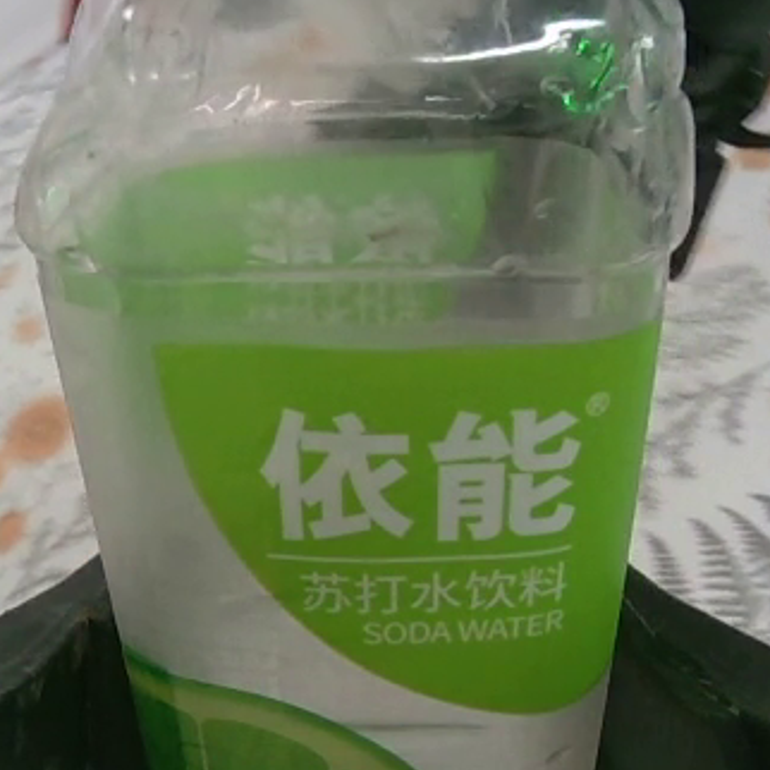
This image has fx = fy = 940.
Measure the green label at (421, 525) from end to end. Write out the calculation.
Real size ~ 3.6 cm
Edges: (225, 533), (629, 517)
Size in pixels = sqrt((629 - 225)**2 + (533 - 517)**2) = 404 px
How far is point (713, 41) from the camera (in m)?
0.193
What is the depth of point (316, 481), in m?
0.075
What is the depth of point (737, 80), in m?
0.208
